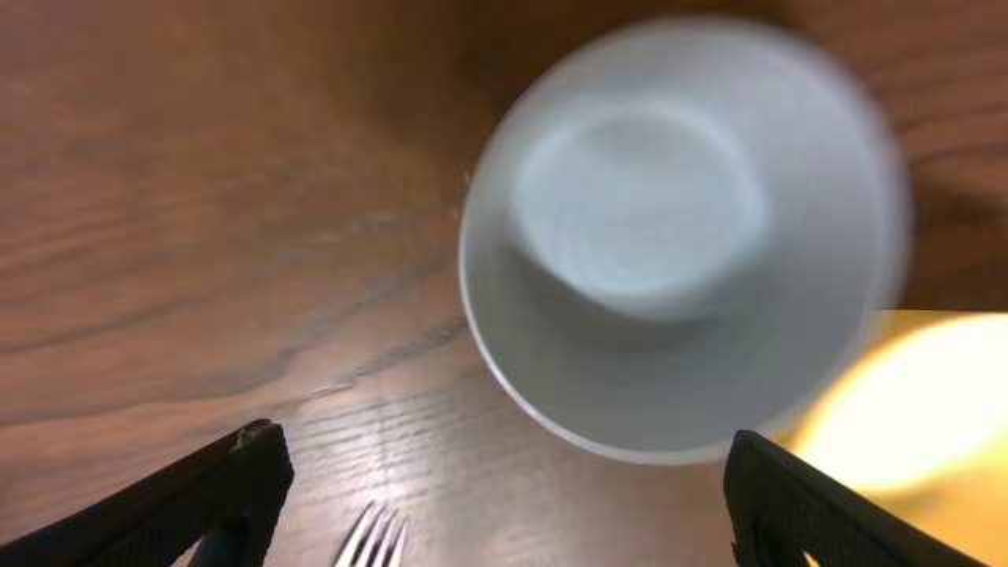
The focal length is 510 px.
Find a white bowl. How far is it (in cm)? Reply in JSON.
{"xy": [687, 219], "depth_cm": 17.7}
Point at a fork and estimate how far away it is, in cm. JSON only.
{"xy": [372, 529], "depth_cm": 19.9}
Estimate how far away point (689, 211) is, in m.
0.177
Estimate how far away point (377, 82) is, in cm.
16.6
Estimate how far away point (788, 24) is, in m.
0.166
